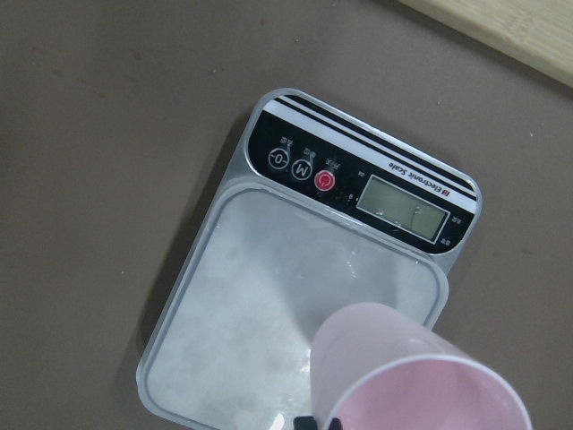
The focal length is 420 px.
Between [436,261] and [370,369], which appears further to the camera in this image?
[436,261]

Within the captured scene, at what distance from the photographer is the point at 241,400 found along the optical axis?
0.788ft

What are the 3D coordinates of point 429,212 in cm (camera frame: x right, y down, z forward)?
(8.5, -0.3, 24.8)

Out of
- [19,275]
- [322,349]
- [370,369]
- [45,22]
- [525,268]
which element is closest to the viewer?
[370,369]

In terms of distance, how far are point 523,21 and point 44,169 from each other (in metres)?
0.290

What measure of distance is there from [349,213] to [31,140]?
0.189m

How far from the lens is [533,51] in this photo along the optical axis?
24.1cm

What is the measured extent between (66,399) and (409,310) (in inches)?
8.93

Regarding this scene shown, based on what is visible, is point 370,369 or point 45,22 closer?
point 370,369

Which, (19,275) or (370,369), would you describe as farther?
(19,275)

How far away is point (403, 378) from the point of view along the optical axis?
0.212 metres

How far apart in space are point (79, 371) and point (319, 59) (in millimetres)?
247

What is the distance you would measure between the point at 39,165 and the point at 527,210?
307mm

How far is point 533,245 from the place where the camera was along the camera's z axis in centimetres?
28.0

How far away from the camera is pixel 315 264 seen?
0.229 m

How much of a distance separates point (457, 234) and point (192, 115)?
0.173 metres

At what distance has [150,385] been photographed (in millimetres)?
234

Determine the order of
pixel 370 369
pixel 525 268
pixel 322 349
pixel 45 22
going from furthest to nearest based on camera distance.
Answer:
1. pixel 525 268
2. pixel 45 22
3. pixel 322 349
4. pixel 370 369

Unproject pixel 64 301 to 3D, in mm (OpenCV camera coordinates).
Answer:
(-139, 52, 260)

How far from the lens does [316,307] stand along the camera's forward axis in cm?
23.4

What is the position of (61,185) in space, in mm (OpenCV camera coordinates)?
(-134, -19, 247)

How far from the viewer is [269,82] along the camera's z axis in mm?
246

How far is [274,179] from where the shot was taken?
0.769 ft
